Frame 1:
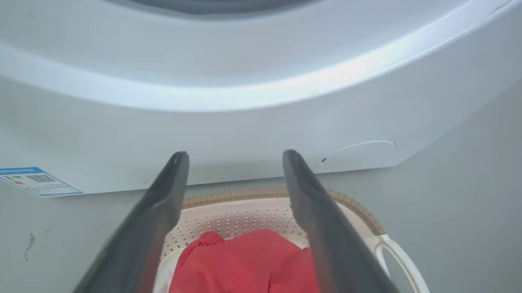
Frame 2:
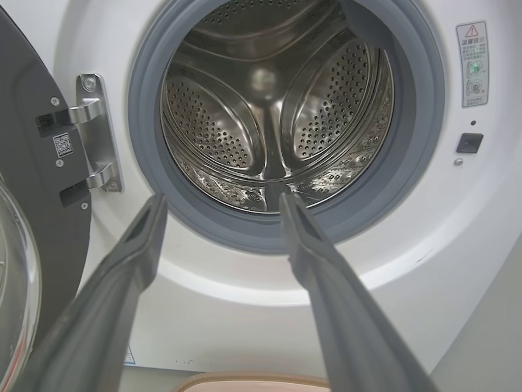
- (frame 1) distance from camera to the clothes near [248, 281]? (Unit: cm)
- About 25.2cm.
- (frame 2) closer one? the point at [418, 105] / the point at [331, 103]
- The point at [418, 105].
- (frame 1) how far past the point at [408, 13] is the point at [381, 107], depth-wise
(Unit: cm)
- About 7.6cm.
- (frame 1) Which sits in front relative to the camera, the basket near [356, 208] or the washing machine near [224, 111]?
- The washing machine.
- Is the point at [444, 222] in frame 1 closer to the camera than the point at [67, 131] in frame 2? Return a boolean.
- False
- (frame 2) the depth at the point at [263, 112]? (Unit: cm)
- About 69.0cm.
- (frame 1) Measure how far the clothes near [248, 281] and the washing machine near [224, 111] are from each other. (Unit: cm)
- About 17.8cm.
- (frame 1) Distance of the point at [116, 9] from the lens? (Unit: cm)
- About 14.7cm.
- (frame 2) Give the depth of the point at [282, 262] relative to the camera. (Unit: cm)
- About 42.4cm.
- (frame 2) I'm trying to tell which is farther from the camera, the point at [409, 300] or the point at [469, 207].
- The point at [409, 300].
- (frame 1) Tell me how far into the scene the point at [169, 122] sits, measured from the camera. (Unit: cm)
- About 22.9cm.
